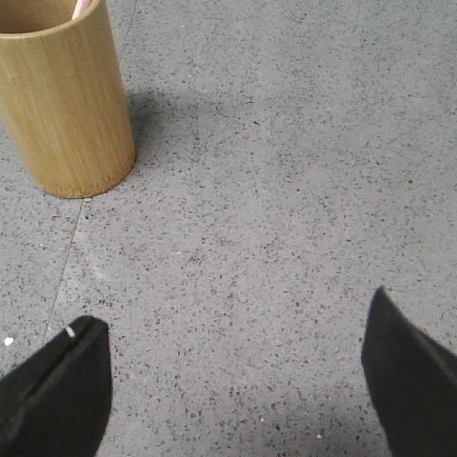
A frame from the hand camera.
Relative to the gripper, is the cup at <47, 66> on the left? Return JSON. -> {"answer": true}
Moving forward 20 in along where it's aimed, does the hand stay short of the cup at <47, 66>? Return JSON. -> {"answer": false}
